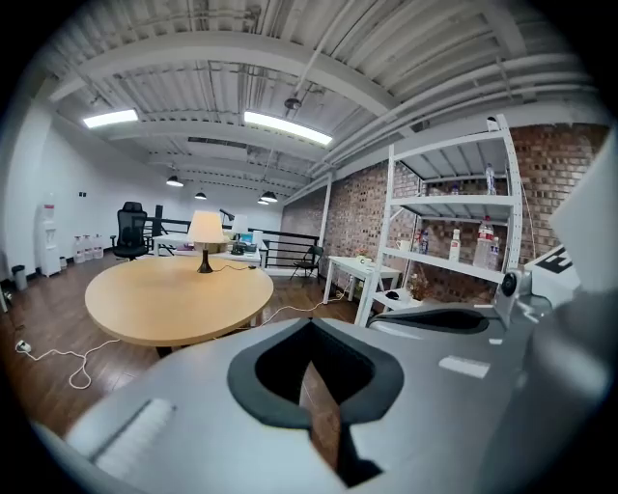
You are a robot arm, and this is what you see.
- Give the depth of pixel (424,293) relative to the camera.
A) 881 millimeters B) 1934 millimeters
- A
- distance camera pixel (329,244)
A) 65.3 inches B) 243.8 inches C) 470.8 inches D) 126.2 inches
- D
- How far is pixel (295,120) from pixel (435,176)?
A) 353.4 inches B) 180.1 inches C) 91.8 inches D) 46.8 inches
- C
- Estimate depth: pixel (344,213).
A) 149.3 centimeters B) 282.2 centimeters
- B
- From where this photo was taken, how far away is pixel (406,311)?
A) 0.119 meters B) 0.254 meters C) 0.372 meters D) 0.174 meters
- A
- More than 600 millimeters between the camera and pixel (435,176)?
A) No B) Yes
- B
